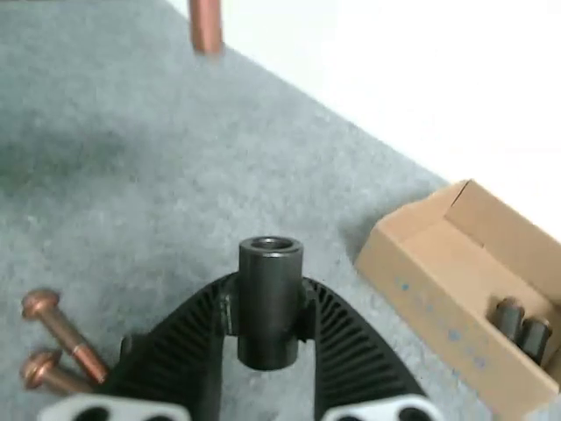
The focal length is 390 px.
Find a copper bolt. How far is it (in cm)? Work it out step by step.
Pixel: (39, 303)
Edges: (27, 293), (101, 359)
Apparent size = sqrt((101 - 27)^2 + (359 - 293)^2) = 99 px
Actual size ≈ 5.9 cm
Depth = focal length * actual size / apparent size = 390 * 5.9 / 99 = 23.2 cm
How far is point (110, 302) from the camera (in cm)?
25.2
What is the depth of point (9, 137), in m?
0.34
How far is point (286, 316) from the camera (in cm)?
11.3
